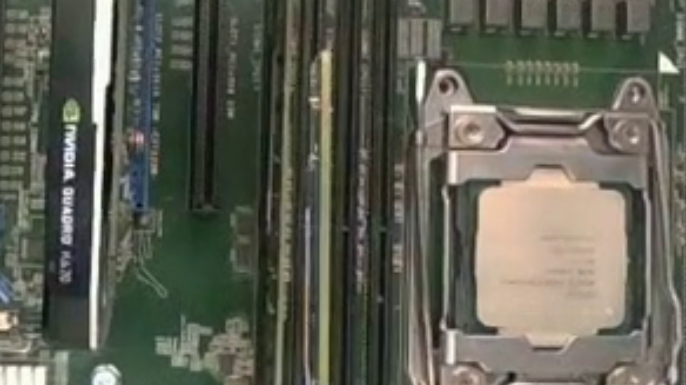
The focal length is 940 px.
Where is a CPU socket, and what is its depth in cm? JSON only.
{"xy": [546, 264], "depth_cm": 25.6}
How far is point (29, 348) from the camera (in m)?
0.250
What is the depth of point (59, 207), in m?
0.185
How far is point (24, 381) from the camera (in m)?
0.241
